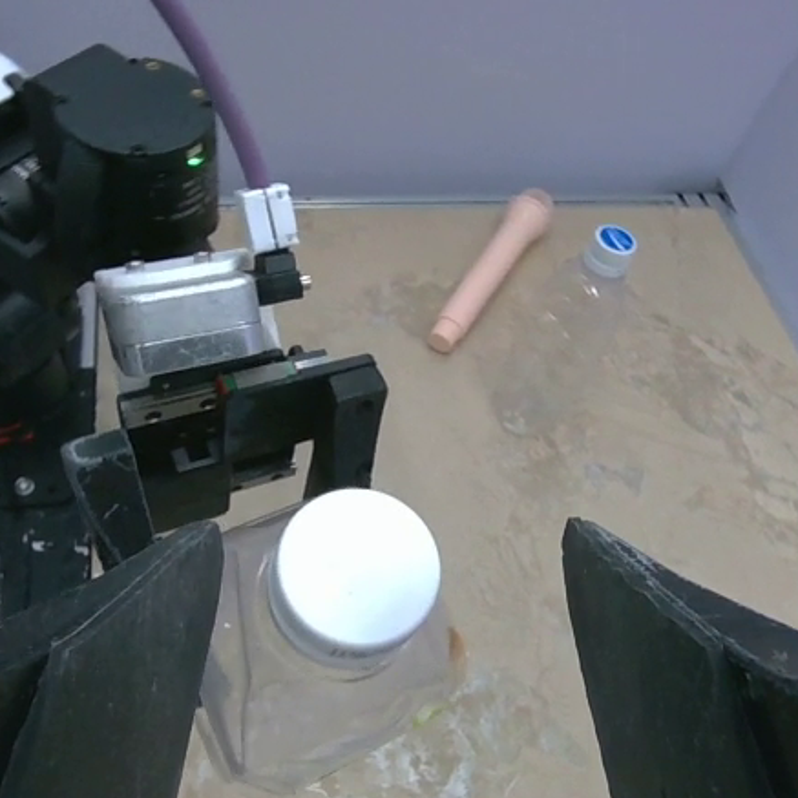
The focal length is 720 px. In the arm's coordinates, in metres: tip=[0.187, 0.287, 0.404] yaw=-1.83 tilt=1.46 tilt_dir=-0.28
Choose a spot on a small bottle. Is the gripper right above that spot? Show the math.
Small bottle: at (329, 661)
Spot straight below the gripper: (380, 570)
Offset right in the picture ≈ -0.009 m
Offset up in the picture ≈ -0.017 m
Picture right, in the arm's axes = (cos(yaw), sin(yaw)) = (cos(-1.83), sin(-1.83)) = (-0.256, -0.967)
Picture up, in the arm's axes = (-sin(yaw), cos(yaw)) = (0.967, -0.256)
Move = offset right · picture right + offset up · picture up = -0.009 · (-0.256, -0.967) + (-0.017) · (0.967, -0.256) = (-0.014, 0.013) m
Goal = tip + move = (0.187, 0.287) + (-0.014, 0.013) = (0.173, 0.300) m
Length of the move = √((-0.014)² + 0.013²) = 0.019 m
Lined up (within 0.02 m)? 0.019 < 0.02, so yes
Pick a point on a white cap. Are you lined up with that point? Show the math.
White cap: at (357, 561)
Spot straight below the gripper: (380, 570)
Offset right in the picture ≈ -0.005 m
Offset up in the picture ≈ 0.002 m
Picture right, in the arm's axes = (cos(yaw), sin(yaw)) = (cos(-1.83), sin(-1.83)) = (-0.256, -0.967)
Picture up, in the arm's axes = (-sin(yaw), cos(yaw)) = (0.967, -0.256)
Move = offset right · picture right + offset up · picture up = -0.005 · (-0.256, -0.967) + 0.002 · (0.967, -0.256) = (0.003, 0.004) m
Goal = tip + move = (0.187, 0.287) + (0.003, 0.004) = (0.190, 0.291) m
Length of the move = √(0.003² + 0.004²) = 0.005 m
Lined up (within 0.02 m)? 0.005 < 0.02, so yes
